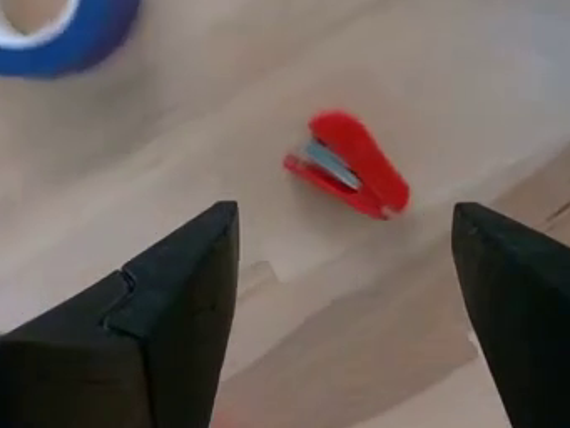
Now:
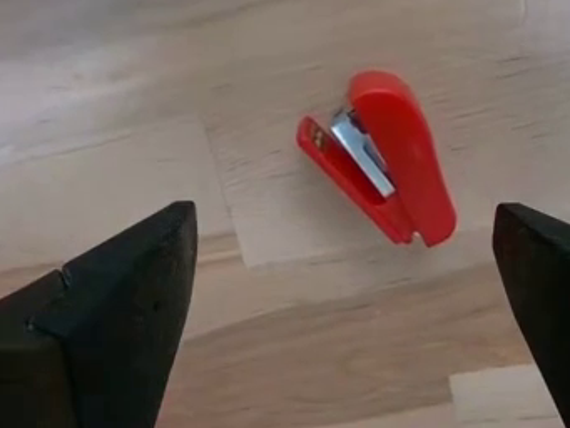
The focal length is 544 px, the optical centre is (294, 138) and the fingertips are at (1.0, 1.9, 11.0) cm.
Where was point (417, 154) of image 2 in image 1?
[364, 149]
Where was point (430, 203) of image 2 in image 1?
[386, 181]
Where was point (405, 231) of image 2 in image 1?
[377, 208]
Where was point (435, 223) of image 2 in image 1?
[394, 195]
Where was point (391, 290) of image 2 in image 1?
[393, 269]
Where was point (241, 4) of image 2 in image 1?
[225, 93]
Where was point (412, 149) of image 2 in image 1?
[360, 146]
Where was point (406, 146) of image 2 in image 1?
[356, 145]
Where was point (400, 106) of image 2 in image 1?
[343, 120]
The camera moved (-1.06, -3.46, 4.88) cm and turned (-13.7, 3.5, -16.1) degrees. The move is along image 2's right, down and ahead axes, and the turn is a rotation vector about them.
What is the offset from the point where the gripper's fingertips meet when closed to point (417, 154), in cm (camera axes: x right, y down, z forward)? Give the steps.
Match in image 1: (364, 149)
Lens distortion: small
With the camera's turn undone = (364, 149) rotated by (13.7, -3.5, 16.1) degrees = (344, 34)
Disparity in y = 34 − 154 = -120 px
Pixels from centre = 34 − 138 = -104 px
Depth = (focal length × move down − pixels from centre × move ahead) / disparity = (544 × (-3.46) − (-104) × 4.88) / (-120) = (-1882.24 − (-507.52)) / (-120) = -1374.72 / (-120) = 11.5 cm
Right of the camera = (x − centre x) × depth / focal length = (417 − 294) × 11.5 / 544 = 2.6 cm
Down from the camera = (y − centre y) × depth / focal length = (154 − 138) × 11.5 / 544 = 0.3 cm
From the fingertips = (right, down, depth) − fingertips = (2.6, 0.3, 11.5) − (1.0, 1.9, 11.0) = (1.6, -1.6, 0.5) cm
Between the fingers? maybe
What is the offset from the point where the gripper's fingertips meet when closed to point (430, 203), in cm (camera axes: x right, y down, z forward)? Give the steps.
Match in image 1: (386, 181)
Lens distortion: small
With the camera's turn undone = (386, 181) rotated by (13.7, -3.5, 16.1) degrees = (356, 71)
Disparity in y = 71 − 203 = -132 px
Pixels from centre = 71 − 138 = -67 px
Depth = (focal length × move down − pixels from centre × move ahead) / disparity = (544 × (-3.46) − (-67) × 4.88) / (-132) = (-1882.24 − (-326.96)) / (-132) = -1555.28 / (-132) = 11.8 cm
Right of the camera = (x − centre x) × depth / focal length = (430 − 294) × 11.8 / 544 = 3.0 cm
Down from the camera = (y − centre y) × depth / focal length = (203 − 138) × 11.8 / 544 = 1.4 cm
From the fingertips = (right, down, depth) − fingertips = (3.0, 1.4, 11.8) − (1.0, 1.9, 11.0) = (2.0, -0.5, 0.8) cm
Between the fingers? maybe
